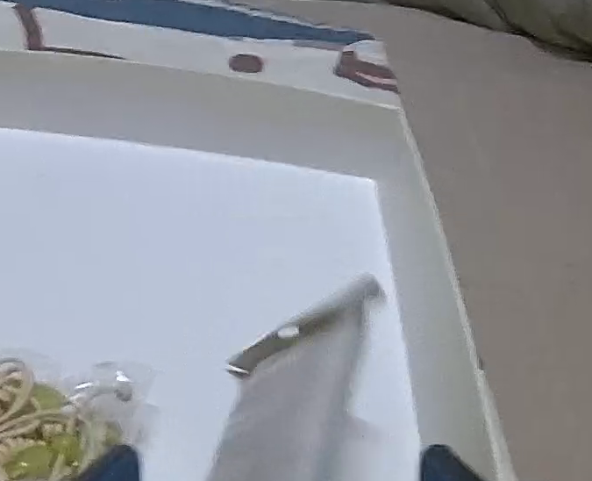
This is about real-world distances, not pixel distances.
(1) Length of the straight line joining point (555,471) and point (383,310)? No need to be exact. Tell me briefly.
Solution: About 5 in, straight-line.
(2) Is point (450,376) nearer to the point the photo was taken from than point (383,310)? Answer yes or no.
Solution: Yes.
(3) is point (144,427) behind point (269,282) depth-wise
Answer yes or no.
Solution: No.
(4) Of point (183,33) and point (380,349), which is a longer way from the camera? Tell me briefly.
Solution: Point (183,33).
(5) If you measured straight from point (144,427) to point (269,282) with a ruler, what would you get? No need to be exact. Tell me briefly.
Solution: About 4 in, straight-line.
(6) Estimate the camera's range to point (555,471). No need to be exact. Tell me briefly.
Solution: 11 in.
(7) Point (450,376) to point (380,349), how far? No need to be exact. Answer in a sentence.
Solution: I get 2 in.
